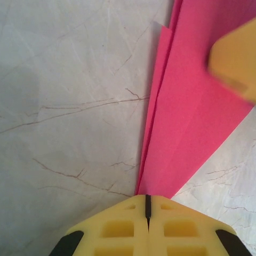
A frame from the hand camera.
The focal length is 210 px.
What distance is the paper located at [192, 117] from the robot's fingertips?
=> 1.9 inches
